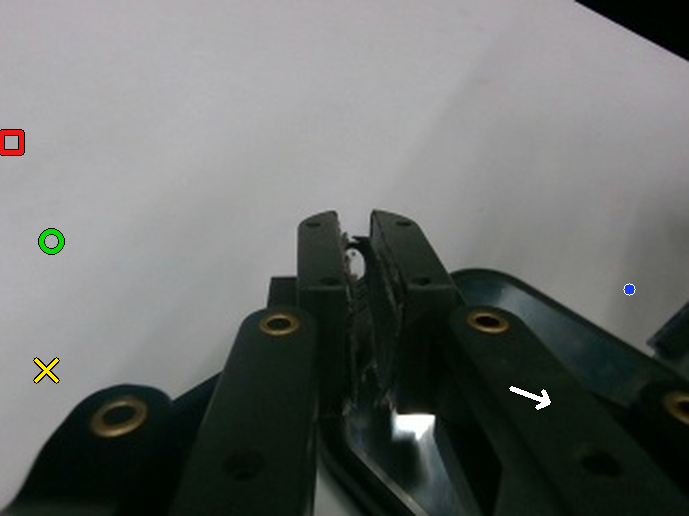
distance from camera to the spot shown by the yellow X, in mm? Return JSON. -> {"result_mm": 181}
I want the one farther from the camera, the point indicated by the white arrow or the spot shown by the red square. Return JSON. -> {"result": "spot shown by the red square"}
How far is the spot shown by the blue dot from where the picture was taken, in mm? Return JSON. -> {"result_mm": 274}
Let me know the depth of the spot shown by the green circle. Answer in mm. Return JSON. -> {"result_mm": 205}
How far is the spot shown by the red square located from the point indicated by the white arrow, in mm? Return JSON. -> {"result_mm": 263}
